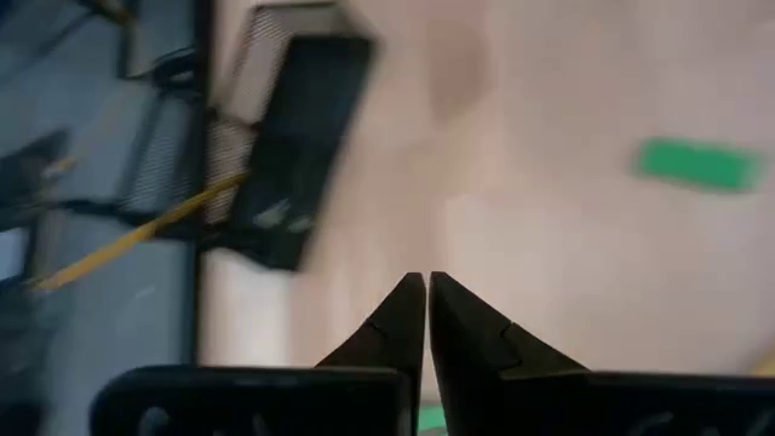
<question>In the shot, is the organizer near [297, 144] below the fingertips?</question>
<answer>no</answer>
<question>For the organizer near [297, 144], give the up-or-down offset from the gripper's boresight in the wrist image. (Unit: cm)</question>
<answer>up by 0.8 cm</answer>
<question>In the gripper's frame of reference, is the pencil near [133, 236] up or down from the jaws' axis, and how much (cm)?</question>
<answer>down by 3.9 cm</answer>
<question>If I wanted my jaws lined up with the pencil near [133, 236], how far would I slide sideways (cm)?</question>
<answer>left by 17.6 cm</answer>
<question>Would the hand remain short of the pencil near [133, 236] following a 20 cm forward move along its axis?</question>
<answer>no</answer>
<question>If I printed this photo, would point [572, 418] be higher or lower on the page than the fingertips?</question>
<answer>lower</answer>
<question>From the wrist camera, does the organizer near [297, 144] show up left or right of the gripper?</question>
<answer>left</answer>
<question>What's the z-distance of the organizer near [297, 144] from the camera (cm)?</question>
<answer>approx. 30.4 cm</answer>
